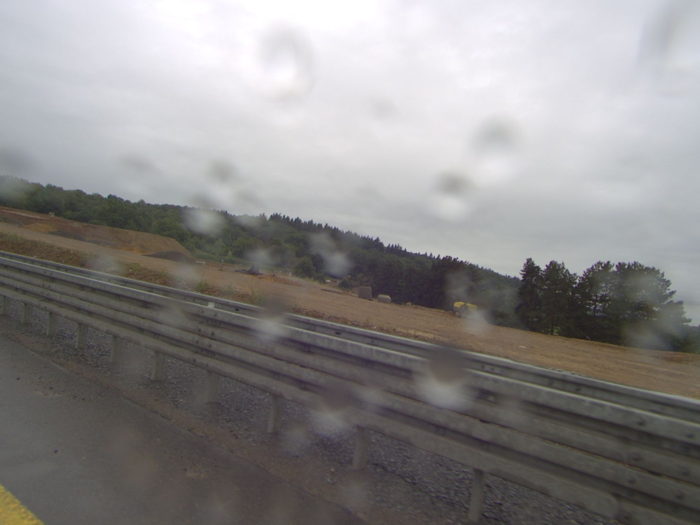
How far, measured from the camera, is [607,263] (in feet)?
242

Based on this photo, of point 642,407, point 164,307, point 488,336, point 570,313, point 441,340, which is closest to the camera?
point 164,307

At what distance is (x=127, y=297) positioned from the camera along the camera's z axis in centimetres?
554

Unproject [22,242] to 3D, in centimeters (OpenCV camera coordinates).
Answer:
(-2029, -121, 2726)

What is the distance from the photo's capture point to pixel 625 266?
69.5m

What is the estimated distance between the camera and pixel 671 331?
5900 centimetres

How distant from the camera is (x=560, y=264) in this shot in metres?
78.7

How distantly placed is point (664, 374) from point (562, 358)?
3.15 metres

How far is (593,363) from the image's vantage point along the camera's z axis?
1186 centimetres

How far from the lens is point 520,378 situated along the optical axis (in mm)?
8738

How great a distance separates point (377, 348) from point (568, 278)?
77.3m

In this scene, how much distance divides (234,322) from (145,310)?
1.61m

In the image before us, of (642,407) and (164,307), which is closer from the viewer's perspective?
(164,307)

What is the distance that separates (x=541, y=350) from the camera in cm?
1310

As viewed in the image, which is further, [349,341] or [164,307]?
[349,341]

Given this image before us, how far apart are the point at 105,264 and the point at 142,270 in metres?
3.15

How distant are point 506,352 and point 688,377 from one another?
5644 millimetres

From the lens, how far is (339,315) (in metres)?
13.3

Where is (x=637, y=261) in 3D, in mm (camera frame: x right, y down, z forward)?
(46898, -206, 69539)

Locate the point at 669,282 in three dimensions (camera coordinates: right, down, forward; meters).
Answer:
(48.54, 2.88, 64.53)

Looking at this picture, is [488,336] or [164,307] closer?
[164,307]

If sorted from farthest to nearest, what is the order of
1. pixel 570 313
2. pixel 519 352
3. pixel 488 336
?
pixel 570 313, pixel 488 336, pixel 519 352

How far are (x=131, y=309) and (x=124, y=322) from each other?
25cm
